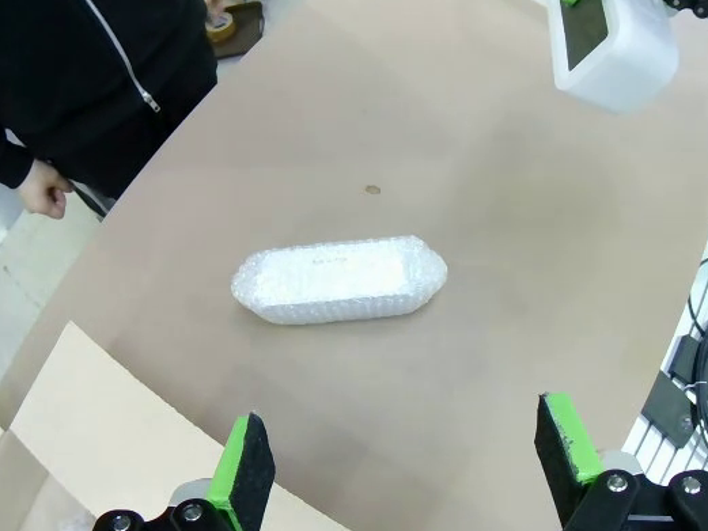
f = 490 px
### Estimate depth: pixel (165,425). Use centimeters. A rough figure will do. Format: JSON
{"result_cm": 34}

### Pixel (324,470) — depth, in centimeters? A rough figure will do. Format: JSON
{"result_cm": 43}

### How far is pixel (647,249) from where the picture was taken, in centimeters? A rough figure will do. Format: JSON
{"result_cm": 47}

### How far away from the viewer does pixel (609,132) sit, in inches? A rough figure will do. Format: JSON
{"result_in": 20}

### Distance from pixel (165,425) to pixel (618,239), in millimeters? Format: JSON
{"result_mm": 474}

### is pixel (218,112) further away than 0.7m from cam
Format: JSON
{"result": false}

